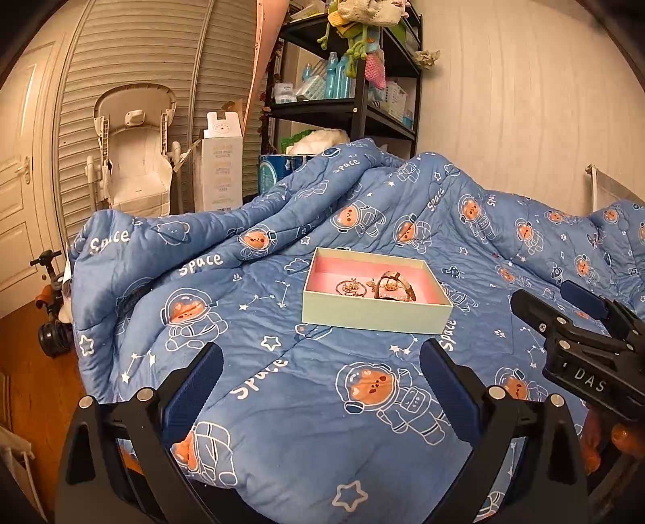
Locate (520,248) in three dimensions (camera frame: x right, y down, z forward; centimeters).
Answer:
(53.0, -6.0, 50.2)

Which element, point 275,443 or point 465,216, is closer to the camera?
point 275,443

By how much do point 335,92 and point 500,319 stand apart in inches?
36.72

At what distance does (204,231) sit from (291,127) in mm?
1838

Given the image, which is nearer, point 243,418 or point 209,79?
point 243,418

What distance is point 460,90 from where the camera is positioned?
3.329 feet

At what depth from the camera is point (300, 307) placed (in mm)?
349

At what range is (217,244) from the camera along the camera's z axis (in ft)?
1.341

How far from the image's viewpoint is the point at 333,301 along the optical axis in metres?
0.301

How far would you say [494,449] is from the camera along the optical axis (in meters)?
0.039

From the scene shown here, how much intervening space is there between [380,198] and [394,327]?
0.979ft

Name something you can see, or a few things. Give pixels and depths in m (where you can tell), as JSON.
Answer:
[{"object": "white carton", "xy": [220, 169], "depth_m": 0.592}, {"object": "black shelf", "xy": [359, 108], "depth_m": 0.713}, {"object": "folded high chair", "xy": [133, 148], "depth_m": 0.908}, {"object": "pale green box", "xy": [375, 317], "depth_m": 0.306}, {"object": "brown-strapped watch", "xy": [393, 285]}]

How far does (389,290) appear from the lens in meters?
0.411

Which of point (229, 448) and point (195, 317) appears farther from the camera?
point (195, 317)

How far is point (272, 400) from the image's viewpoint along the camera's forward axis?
0.653 ft

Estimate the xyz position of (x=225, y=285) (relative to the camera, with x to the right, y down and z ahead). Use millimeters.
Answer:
(-144, 22, 348)

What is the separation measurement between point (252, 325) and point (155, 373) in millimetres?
135

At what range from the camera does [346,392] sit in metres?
0.221
